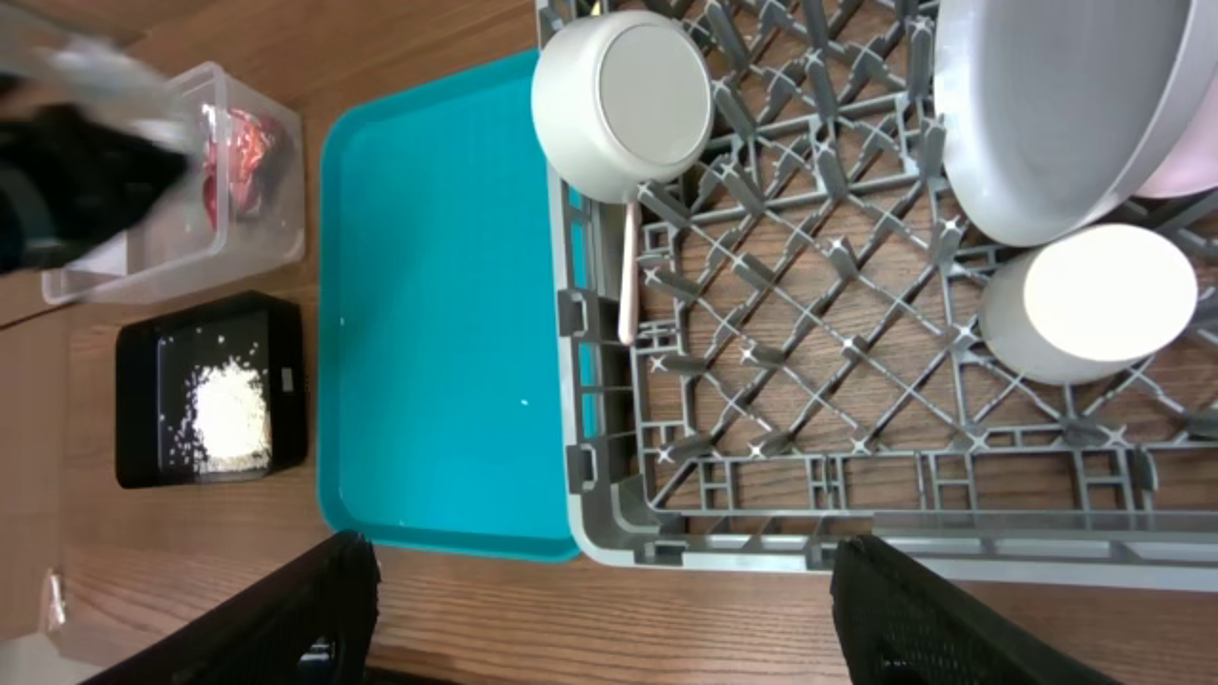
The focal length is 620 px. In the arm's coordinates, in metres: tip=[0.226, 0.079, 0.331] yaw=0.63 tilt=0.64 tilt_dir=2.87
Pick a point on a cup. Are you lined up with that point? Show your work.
Cup: pixel (1089, 303)
Where the gripper would land if it went straight down: (822, 425)
Offset right in the picture ≈ 0.117 m
Offset up in the picture ≈ 0.062 m
Picture right, in the arm's axes = (cos(yaw), sin(yaw)) = (cos(0.63), sin(0.63)) = (0.808, 0.589)
Picture up, in the arm's axes = (-sin(yaw), cos(yaw)) = (-0.589, 0.808)
Move = offset right * picture right + offset up * picture up = 0.117 * (0.808, 0.589) + 0.062 * (-0.589, 0.808) = (0.058, 0.119) m
Target = tip + move = (0.226, 0.079) + (0.058, 0.119) = (0.284, 0.198) m
Length of the move = sqrt(0.058^2 + 0.119^2) = 0.132 m
Lined up (within 0.02 m)? 0.132 >= 0.02, so no
